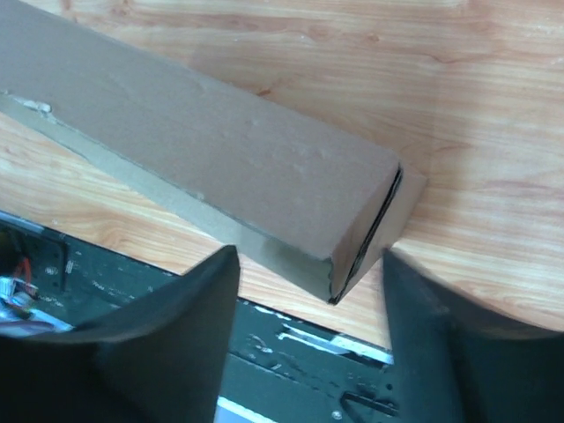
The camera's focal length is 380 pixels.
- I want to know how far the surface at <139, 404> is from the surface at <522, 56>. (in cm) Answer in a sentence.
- It comes to 31.3 cm.
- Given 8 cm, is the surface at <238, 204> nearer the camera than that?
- No.
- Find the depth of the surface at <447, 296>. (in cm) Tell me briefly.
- 9.0 cm from the camera.
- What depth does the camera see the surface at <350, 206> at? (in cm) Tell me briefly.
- 14.9 cm.
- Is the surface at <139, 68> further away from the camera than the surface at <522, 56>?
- No.
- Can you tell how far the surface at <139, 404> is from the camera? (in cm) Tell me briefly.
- 6.7 cm.
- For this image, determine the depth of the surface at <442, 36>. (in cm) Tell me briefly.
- Around 28.1 cm.
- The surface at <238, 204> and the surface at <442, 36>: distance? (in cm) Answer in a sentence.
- I'd say 23.1 cm.
